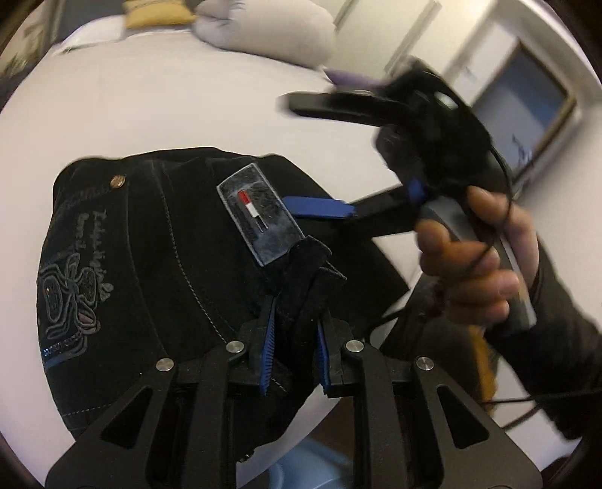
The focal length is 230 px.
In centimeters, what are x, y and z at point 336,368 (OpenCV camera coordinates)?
(1.5, 4.5, 7.3)

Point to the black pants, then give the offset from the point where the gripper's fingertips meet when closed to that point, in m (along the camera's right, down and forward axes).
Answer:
(151, 263), offset (-0.104, -0.019, 0.016)

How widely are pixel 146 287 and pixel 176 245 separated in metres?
0.039

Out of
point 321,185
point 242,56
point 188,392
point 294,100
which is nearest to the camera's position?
point 188,392

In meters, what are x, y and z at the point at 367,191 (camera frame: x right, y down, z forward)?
(0.124, -0.083, 0.373)

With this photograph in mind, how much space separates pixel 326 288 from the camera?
104 millimetres

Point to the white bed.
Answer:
(169, 105)

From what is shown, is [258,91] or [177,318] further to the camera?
[258,91]

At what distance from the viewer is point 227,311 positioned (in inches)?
5.78

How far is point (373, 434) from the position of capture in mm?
42

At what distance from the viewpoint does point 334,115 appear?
0.098m

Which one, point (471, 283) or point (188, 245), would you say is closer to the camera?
point (471, 283)

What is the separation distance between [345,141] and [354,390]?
1.565ft

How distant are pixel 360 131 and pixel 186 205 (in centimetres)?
51.3

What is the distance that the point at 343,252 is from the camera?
211 millimetres

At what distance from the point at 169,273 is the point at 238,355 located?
0.338ft

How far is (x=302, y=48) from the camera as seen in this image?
73.7 cm

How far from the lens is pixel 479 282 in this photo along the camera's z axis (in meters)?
0.105

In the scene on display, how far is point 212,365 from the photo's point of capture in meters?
0.067
